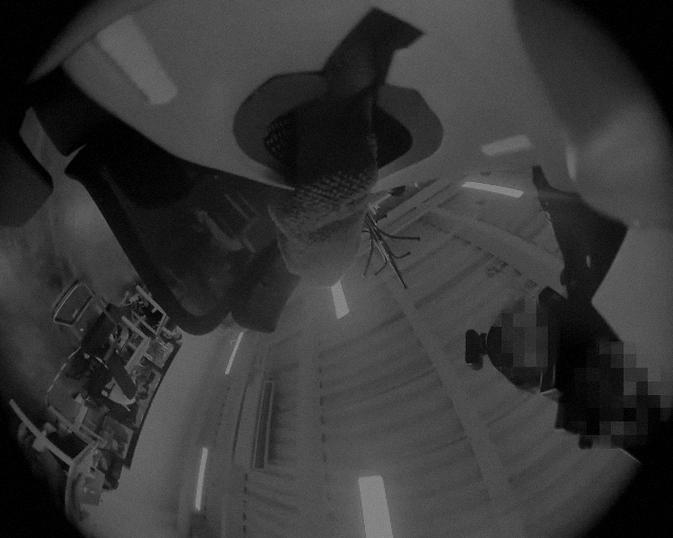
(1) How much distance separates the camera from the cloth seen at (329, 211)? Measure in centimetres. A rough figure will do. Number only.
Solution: 7
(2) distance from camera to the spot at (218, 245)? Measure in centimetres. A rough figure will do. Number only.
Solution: 33
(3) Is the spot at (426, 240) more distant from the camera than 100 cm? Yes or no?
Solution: yes
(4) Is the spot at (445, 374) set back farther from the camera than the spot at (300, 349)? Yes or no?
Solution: no
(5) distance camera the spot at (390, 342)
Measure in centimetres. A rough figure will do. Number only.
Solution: 187
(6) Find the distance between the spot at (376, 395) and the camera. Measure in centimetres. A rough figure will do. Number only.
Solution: 147
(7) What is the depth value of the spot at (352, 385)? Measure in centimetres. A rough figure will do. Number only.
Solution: 172
